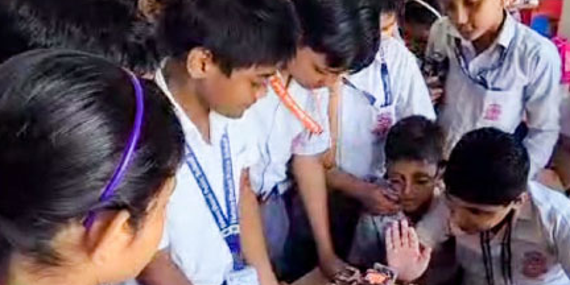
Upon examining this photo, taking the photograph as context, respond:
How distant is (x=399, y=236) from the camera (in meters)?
1.30

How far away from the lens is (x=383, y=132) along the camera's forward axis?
72.1 inches

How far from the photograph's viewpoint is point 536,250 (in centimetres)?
137

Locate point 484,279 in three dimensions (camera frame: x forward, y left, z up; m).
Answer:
(1.45, -0.46, -0.31)

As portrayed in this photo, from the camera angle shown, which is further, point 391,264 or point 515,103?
point 515,103

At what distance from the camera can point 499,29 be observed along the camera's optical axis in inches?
74.5

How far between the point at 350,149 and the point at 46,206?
1255mm

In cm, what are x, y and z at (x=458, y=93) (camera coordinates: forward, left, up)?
(208, -57, 16)

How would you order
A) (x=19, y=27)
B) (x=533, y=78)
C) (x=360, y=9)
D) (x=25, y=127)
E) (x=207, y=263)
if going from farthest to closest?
1. (x=533, y=78)
2. (x=360, y=9)
3. (x=207, y=263)
4. (x=19, y=27)
5. (x=25, y=127)

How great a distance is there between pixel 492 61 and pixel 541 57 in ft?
0.44

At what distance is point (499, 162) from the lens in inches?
49.3

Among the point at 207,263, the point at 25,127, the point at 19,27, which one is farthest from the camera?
the point at 207,263

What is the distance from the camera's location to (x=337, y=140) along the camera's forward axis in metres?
1.74

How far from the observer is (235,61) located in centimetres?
107

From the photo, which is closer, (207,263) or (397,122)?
(207,263)

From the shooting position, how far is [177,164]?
2.27ft

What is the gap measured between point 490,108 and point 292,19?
1.05 metres

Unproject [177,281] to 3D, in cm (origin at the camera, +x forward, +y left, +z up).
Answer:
(109, 19, -25)

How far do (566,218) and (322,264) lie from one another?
1.71ft

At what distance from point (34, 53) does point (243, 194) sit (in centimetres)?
79

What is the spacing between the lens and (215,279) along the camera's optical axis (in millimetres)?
1179

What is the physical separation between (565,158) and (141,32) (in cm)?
153

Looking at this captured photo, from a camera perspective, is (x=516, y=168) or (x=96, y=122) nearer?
(x=96, y=122)
